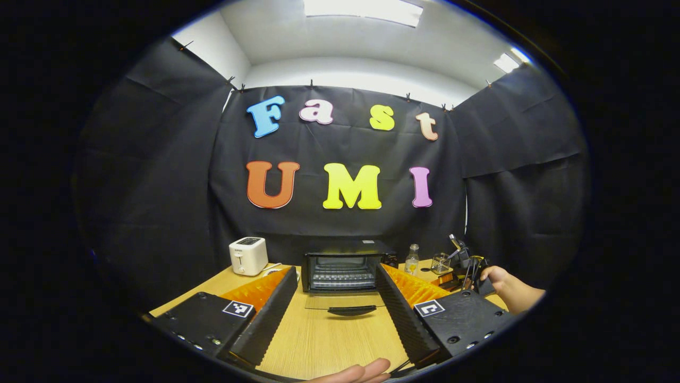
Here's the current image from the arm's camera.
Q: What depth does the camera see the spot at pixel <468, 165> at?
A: 36.8 in
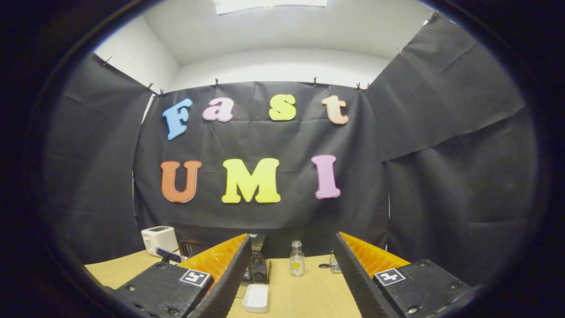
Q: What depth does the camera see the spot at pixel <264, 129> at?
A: 42.8 in
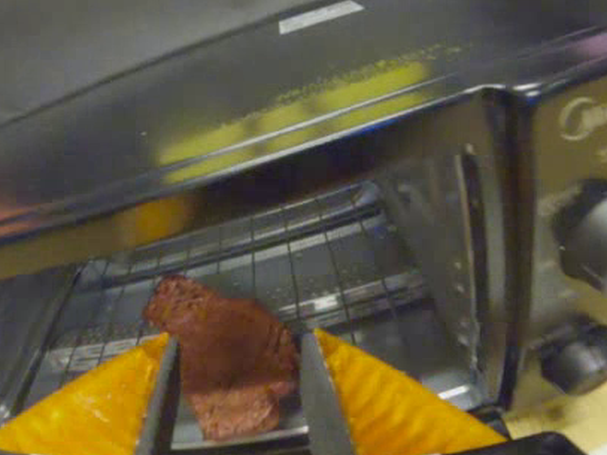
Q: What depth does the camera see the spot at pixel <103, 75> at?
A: 18.1 in
